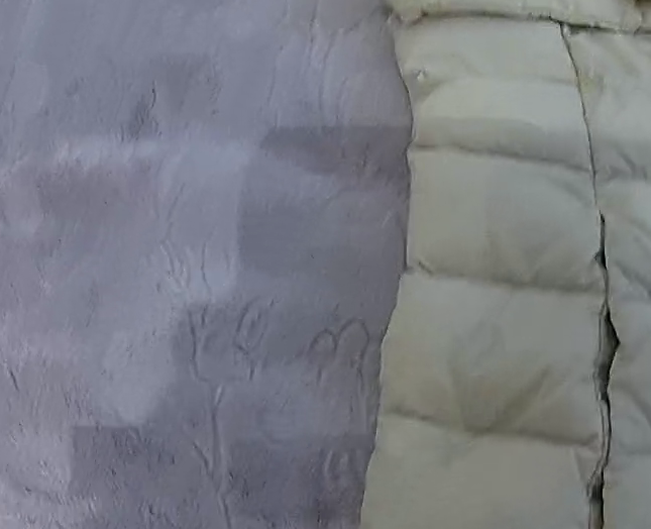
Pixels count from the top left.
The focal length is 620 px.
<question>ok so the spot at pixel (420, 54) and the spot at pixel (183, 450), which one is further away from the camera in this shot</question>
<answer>spot at pixel (420, 54)</answer>
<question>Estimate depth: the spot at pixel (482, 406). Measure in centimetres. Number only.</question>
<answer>15.0</answer>
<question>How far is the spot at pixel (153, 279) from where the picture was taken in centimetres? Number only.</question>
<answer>19.8</answer>
